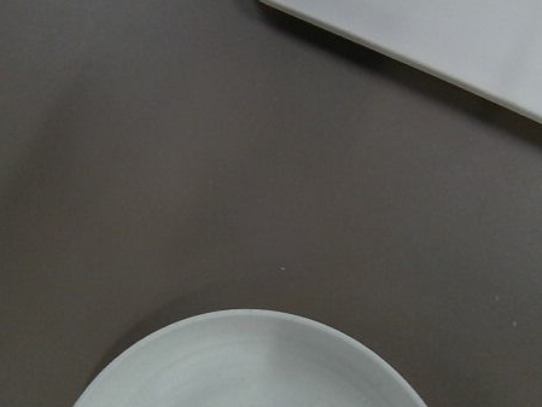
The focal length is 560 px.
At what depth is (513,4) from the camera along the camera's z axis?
1.072 feet

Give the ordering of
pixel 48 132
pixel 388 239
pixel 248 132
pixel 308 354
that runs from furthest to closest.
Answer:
pixel 48 132 → pixel 248 132 → pixel 388 239 → pixel 308 354

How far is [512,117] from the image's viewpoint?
0.307 metres

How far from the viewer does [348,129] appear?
1.050ft

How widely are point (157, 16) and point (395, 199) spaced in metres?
0.195

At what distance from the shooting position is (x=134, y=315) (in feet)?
1.002

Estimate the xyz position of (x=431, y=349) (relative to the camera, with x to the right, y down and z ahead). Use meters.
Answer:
(0.080, 0.073, 0.275)

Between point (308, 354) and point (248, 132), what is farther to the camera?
point (248, 132)

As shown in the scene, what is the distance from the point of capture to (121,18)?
371 millimetres

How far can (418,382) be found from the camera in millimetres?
272

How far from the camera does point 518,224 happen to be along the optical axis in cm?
28.8

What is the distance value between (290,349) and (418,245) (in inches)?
3.42

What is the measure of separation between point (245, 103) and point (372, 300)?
5.44 inches

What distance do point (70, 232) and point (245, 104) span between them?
12.7 centimetres

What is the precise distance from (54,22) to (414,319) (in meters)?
0.298

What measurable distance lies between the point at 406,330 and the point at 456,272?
0.131 ft

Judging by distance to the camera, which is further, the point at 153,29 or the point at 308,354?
the point at 153,29

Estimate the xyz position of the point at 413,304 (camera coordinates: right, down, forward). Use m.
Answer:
(0.073, 0.052, 0.284)

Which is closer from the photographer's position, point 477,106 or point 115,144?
point 477,106

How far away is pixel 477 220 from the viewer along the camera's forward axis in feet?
0.959

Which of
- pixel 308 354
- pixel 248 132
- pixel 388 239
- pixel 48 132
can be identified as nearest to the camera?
pixel 308 354

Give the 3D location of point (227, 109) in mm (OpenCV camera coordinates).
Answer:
(-26, -56, 337)

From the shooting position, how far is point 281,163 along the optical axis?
32.0 cm
